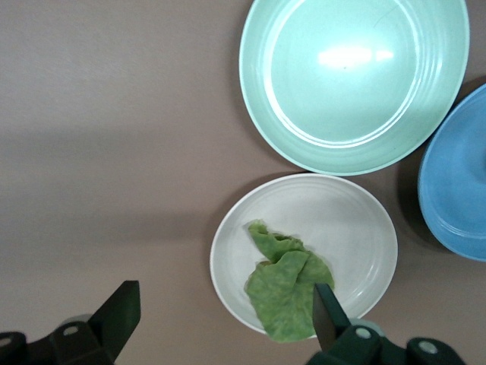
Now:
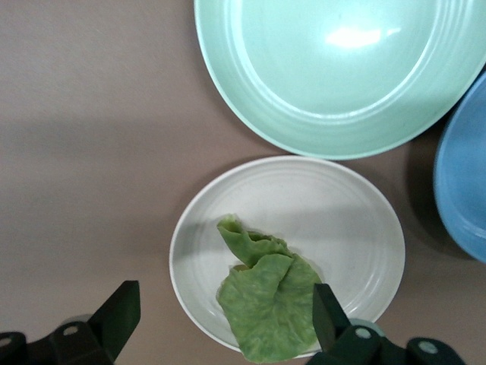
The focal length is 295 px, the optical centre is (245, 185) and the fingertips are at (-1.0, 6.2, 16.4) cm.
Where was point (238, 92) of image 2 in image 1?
[268, 124]
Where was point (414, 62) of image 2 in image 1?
[401, 101]
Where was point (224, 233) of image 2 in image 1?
[254, 234]
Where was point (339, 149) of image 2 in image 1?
[345, 167]
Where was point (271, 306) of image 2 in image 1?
[291, 294]
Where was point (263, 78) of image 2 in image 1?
[286, 113]
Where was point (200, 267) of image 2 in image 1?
[232, 263]
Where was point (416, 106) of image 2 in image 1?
[404, 133]
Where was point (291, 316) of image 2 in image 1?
[306, 303]
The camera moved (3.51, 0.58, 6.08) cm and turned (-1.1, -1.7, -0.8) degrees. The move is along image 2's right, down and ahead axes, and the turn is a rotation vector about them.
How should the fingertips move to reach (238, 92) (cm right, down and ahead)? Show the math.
In image 1: (268, 124)
Lens distortion: small
Without the rotation = (268, 124) rotated by (1.1, 1.7, 0.8) degrees = (278, 118)
Disparity in x = 278 - 238 = 40 px
Pixels from centre = 278 - 245 = 33 px
Depth = (focal length × move right - pixels from centre × move ahead) / disparity = (295 × 3.51 - 33 × 6.08) / 40 = (1035.45 - 200.64) / 40 = 834.81 / 40 = 20.9 cm
Right of the camera = (x - centre x) × depth / focal length = (238 - 245) × 20.9 / 295 = -0.5 cm
Down from the camera = (y - centre y) × depth / focal length = (92 - 185) × 20.9 / 295 = -6.6 cm
Offset = (right, down, depth) - fingertips = (-0.5, -6.6, 20.9) - (-1.0, 6.2, 16.4) = (0.5, -12.8, 4.5) cm
Between the fingers? no
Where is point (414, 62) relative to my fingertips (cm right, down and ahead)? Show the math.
In image 1: (401, 101)
Lens distortion: small
Without the rotation = (401, 101) rotated by (1.1, 1.7, 0.8) degrees = (415, 96)
Disparity in y = 96 - 62 = 34 px
Pixels from centre = 96 - 185 = -89 px
Depth = (focal length × move down - pixels from centre × move ahead) / disparity = (295 × 0.58 - (-89) × 6.08) / 34 = (171.1 - (-541.12)) / 34 = 712.22 / 34 = 20.9 cm
Right of the camera ≈ 12.2 cm
Down from the camera ≈ -8.8 cm
Offset = (right, down, depth) - fingertips = (12.2, -8.8, 20.9) - (-1.0, 6.2, 16.4) = (13.2, -15.0, 4.5) cm
Between the fingers? no
